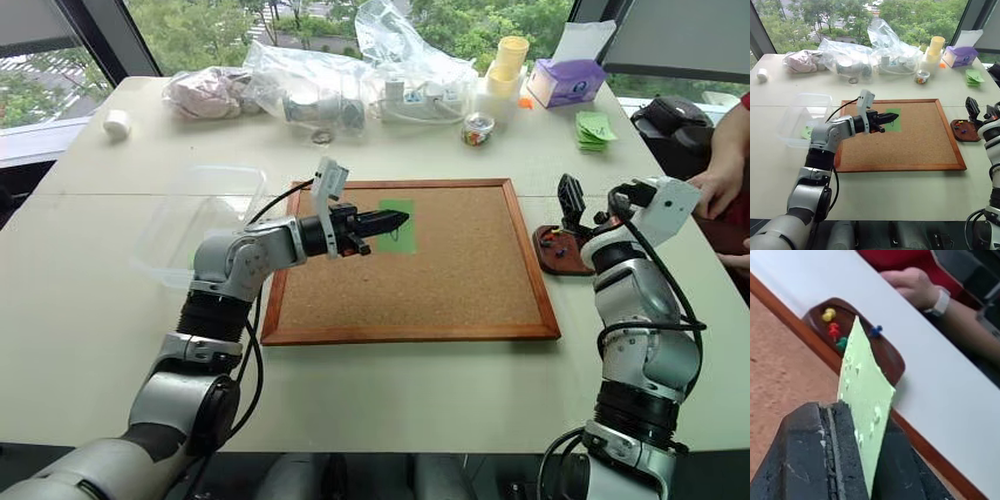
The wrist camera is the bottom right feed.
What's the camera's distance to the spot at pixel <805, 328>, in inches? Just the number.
12.5
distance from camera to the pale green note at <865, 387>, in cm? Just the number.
8.5
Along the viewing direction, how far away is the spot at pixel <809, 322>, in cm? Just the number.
31.8
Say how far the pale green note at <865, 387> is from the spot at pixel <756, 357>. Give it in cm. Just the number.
18.1
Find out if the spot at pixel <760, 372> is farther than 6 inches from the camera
Yes
